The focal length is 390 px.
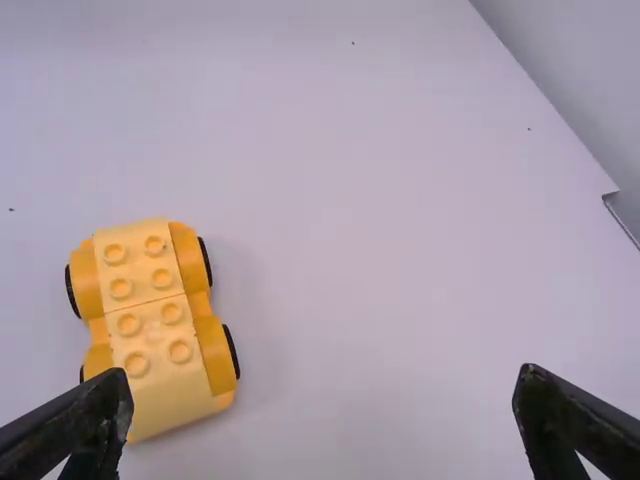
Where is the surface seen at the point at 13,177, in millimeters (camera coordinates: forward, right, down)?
(211, -167, -36)

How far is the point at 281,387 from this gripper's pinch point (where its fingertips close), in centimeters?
10.5

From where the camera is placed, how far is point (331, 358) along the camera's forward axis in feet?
0.672

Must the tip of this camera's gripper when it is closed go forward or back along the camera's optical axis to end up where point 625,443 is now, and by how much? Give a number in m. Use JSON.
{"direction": "back", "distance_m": 0.034}

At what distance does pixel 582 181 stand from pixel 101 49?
0.388 m

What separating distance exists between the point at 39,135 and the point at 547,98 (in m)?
0.448

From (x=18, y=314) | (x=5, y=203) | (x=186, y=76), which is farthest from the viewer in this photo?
(x=186, y=76)

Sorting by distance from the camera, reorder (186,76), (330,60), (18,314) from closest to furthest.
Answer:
(18,314)
(186,76)
(330,60)

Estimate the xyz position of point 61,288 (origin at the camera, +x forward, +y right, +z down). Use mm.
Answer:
(190, -127, 21)

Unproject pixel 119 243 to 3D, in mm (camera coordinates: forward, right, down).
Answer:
(164, -85, 0)

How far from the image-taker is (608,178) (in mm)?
342

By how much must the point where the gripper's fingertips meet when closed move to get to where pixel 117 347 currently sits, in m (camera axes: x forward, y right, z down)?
(0.052, -0.078, 0.004)

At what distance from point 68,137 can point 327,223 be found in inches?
6.41

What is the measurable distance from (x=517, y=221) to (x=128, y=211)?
261mm

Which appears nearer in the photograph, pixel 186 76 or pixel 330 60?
pixel 186 76

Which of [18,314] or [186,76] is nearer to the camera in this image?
[18,314]

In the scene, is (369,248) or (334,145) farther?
(334,145)

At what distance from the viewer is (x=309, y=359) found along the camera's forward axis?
0.662 feet

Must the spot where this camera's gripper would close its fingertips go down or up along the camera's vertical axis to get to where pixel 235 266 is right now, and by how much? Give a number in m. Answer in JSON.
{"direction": "up", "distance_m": 0.023}

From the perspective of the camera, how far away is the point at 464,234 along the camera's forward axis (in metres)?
0.268

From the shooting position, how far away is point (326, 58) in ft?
1.066

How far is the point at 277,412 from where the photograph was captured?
0.611 feet

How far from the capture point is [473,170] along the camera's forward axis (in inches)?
11.88

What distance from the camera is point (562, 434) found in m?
0.077

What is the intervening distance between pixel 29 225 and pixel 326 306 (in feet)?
0.528

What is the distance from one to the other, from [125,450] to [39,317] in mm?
74

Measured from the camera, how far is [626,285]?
0.927 feet
